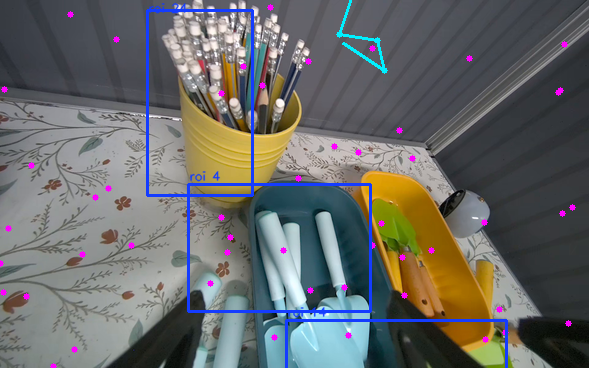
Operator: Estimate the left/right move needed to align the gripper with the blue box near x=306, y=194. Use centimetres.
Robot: Something like 1.8 cm right.
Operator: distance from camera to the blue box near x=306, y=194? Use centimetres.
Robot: The camera is 30.8 cm from the blue box near x=306, y=194.
